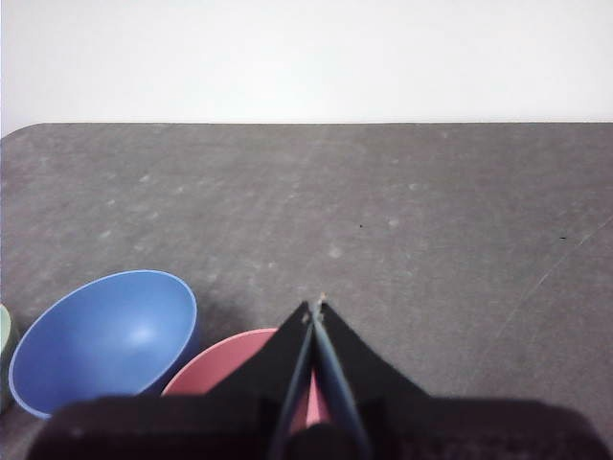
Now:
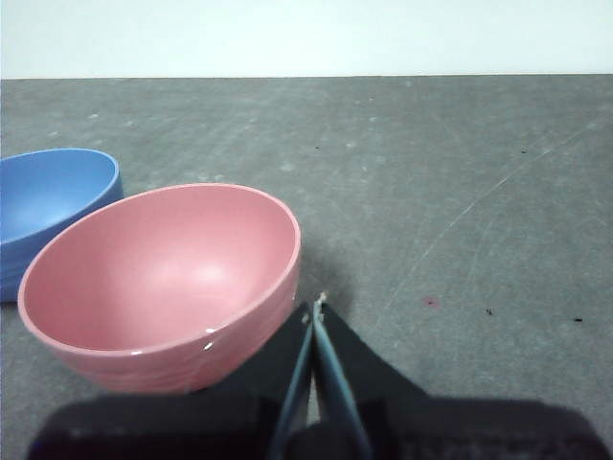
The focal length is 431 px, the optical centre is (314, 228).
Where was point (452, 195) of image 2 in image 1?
[495, 295]
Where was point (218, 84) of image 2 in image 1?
[258, 134]
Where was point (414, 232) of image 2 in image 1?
[461, 344]
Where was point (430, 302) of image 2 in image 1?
hidden
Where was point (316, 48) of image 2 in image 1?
[352, 96]
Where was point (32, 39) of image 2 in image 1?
[75, 88]
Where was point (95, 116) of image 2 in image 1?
[146, 178]
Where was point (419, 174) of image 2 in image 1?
[462, 266]
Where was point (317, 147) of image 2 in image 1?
[361, 225]
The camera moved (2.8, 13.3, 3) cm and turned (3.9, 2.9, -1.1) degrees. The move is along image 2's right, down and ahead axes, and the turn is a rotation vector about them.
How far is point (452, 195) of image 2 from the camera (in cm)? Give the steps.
Match in image 1: (495, 295)
Lens distortion: small
Without the rotation = (495, 295) rotated by (-3.9, -2.9, 1.1) degrees = (470, 327)
Shift in y = 327 - 195 = 132 px
Pixels from centre = 327 - 228 = 99 px
Depth = (focal length * move down - pixels from centre * move ahead) / shift = (431 * 13.3 - 99 * 3) / 132 = (5732.3 - 297) / 132 = 5435.3 / 132 = 41.2 cm
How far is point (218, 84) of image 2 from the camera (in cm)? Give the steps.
Match in image 1: (258, 134)
Lens distortion: small
Without the rotation = (258, 134) rotated by (-3.9, -2.9, 1.1) degrees = (238, 162)
Shift in y = 162 - 84 = 78 px
Pixels from centre = 162 - 228 = -66 px
Depth = (focal length * move down - pixels from centre * move ahead) / shift = (431 * 13.3 - (-66) * 3) / 78 = (5732.3 - (-198)) / 78 = 5930.3 / 78 = 76.0 cm
